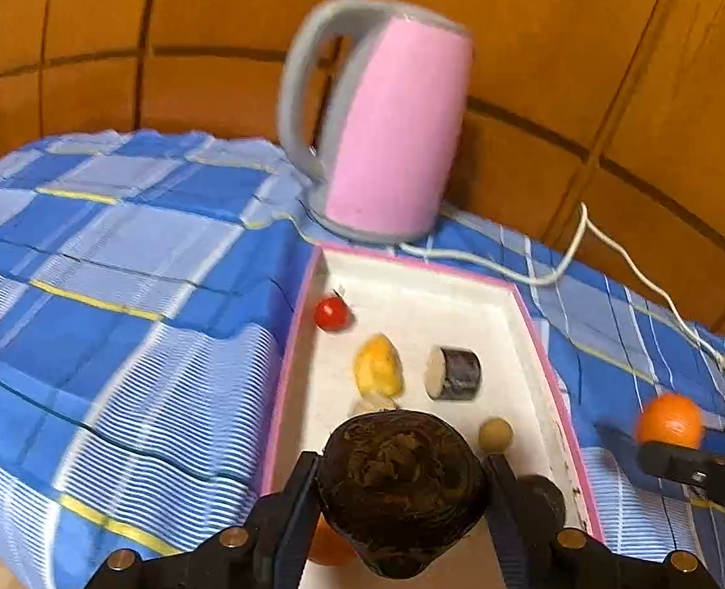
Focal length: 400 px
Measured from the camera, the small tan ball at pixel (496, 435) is 8.8 inches away.
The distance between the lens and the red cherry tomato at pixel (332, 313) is 11.1 inches.
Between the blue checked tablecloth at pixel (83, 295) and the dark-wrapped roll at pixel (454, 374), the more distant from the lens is the blue checked tablecloth.
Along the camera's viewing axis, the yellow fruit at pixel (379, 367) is 9.6 inches out.
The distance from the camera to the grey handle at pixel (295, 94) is 12.2 inches.
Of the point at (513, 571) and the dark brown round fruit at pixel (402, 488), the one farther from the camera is the dark brown round fruit at pixel (402, 488).
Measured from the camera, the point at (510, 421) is 10.1 inches away.
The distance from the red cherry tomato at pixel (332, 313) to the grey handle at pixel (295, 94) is 7.7 inches.
